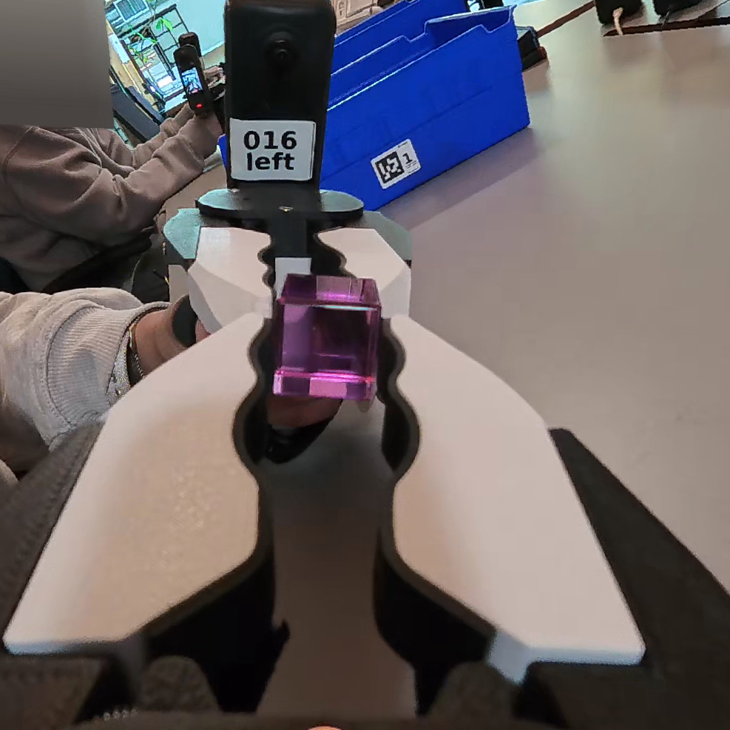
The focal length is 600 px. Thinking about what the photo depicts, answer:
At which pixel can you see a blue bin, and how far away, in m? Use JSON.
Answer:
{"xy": [426, 107], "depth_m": 0.526}

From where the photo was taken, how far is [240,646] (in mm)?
75

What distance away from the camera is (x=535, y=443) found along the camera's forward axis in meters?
0.10

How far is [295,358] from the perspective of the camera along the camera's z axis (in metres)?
0.14

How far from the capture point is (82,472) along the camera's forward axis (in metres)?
0.08

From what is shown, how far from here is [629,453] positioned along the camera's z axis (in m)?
0.23

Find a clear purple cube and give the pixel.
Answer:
(326, 342)

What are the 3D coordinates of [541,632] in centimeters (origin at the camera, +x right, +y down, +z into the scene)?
(1.9, 2.9, 6.8)

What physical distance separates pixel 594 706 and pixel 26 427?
0.38m

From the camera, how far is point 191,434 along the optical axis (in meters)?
0.09

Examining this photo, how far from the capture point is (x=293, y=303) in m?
0.13

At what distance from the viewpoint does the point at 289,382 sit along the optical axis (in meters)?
0.14

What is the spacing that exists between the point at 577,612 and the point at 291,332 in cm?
8.5

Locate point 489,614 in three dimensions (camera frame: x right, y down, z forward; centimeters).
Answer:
(1.3, 2.8, 6.9)
